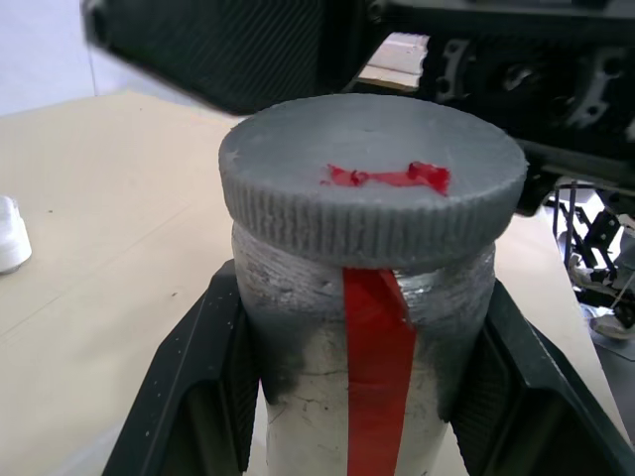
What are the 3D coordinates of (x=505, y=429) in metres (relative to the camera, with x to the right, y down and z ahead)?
(0.030, 0.030, 0.060)

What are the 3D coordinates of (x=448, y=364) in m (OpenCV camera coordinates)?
(0.022, 0.021, 0.064)

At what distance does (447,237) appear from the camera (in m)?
0.05

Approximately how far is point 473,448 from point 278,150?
0.06 metres

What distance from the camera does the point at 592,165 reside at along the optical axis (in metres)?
0.08

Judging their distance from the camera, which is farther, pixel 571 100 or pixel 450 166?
pixel 571 100

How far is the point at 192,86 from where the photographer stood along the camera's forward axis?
0.211 ft

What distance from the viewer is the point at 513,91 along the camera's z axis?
9.1 centimetres

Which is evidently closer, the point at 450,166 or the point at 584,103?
the point at 450,166

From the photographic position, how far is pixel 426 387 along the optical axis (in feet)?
0.21

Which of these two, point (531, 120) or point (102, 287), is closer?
point (531, 120)

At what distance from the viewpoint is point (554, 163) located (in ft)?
0.28

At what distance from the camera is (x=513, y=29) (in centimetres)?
8.3

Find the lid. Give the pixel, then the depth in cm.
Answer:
(373, 189), 5.3 cm

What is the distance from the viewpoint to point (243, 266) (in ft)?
0.21

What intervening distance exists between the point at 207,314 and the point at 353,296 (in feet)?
0.09
